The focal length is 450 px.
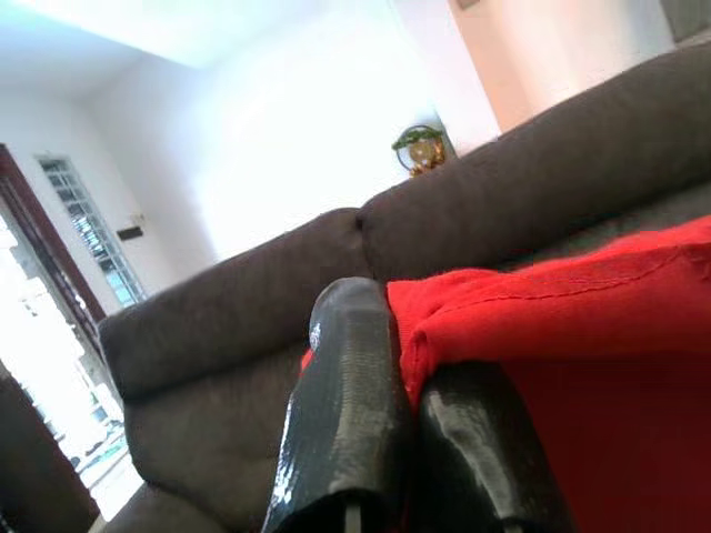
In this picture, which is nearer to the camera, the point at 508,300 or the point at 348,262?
the point at 508,300

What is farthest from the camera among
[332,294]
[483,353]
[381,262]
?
[381,262]

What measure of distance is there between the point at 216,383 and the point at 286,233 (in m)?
0.346

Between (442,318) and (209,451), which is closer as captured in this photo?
(442,318)

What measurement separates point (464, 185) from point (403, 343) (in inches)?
29.92

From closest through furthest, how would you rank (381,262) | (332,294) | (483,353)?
(483,353), (332,294), (381,262)

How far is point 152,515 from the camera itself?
89.2 centimetres

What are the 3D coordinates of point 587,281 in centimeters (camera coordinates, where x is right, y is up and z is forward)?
(3.2, -0.2, 6.1)

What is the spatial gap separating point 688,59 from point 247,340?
0.908 meters

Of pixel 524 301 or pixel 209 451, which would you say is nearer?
pixel 524 301

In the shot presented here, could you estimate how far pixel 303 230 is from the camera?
0.894 meters

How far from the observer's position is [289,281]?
86.5 centimetres

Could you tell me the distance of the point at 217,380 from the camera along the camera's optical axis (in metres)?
0.935

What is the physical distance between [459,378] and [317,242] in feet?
2.679

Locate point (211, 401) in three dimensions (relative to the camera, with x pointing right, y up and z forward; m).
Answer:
(-0.302, -0.280, 0.927)

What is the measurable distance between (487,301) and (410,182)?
80.4 centimetres

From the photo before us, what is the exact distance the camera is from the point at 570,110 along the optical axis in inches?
29.30

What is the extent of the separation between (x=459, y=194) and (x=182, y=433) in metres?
0.735

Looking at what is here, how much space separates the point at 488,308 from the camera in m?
0.061

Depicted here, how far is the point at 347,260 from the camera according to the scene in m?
0.859

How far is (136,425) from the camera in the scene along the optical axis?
0.987m

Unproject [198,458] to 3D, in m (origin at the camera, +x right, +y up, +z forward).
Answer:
(-0.326, -0.392, 0.915)

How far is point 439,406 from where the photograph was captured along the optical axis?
0.182 ft
